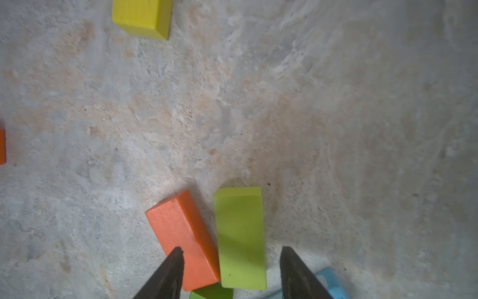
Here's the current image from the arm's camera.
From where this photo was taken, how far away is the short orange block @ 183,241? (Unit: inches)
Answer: approximately 4.5 in
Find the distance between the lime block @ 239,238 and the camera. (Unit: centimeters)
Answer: approximately 10.7 cm
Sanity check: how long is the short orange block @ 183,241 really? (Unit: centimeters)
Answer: approximately 6.3 cm
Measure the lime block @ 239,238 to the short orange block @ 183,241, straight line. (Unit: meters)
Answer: approximately 0.038 m
